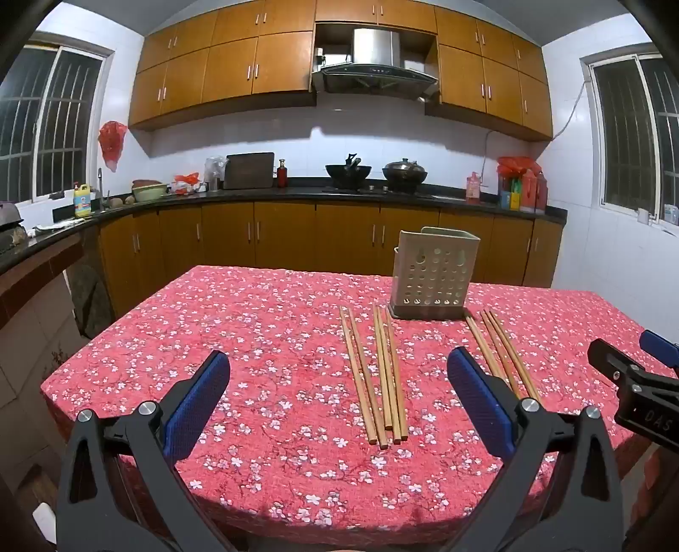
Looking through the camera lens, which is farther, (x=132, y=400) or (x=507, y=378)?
(x=507, y=378)

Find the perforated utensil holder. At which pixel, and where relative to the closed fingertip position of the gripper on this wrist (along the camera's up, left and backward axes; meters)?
[430, 276], offset (0.034, -0.143, -0.262)

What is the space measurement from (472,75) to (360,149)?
1107mm

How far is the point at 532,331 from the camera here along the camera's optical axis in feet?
1.21

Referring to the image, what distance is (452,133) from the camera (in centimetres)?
181.3

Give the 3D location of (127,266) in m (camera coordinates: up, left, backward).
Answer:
(0.060, 1.277, -1.208)

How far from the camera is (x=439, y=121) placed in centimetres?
178.5

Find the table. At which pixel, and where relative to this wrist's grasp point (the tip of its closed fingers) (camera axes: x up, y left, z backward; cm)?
[255,480], offset (-12.6, 6.5, -2.2)

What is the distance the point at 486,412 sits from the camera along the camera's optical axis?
0.07m

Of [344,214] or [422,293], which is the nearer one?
[422,293]

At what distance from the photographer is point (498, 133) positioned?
178.0 cm

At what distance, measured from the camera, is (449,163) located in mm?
1898

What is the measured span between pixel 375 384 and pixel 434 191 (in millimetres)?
2030

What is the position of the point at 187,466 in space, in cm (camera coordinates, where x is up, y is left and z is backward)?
(-15.9, 12.6, -14.8)

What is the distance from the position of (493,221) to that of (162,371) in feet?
6.02

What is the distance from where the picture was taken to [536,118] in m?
1.38

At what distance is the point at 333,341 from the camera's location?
35.2 centimetres

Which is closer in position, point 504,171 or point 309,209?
point 309,209

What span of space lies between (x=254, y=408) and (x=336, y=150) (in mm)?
2002
